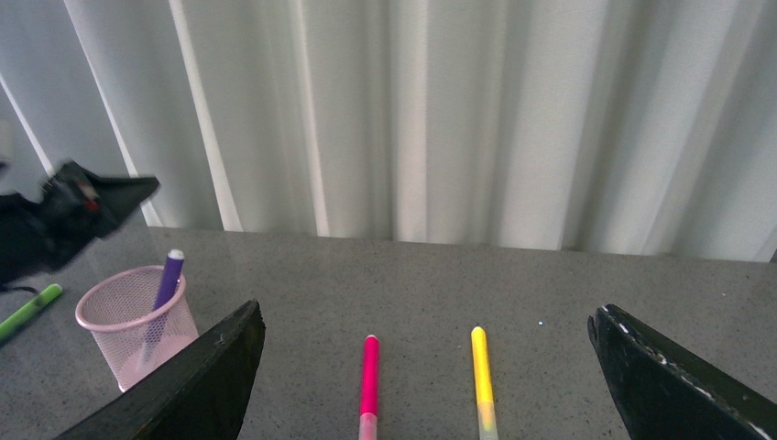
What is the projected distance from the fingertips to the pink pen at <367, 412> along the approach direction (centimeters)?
15.2cm
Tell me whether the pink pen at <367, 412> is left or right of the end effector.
Left
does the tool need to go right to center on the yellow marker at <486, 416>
Yes
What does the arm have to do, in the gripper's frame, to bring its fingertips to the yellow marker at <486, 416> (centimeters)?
Right by 7.8cm / down by 25.3cm / forward by 15.0cm
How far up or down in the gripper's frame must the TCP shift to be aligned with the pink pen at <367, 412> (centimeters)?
Down by 25.1cm
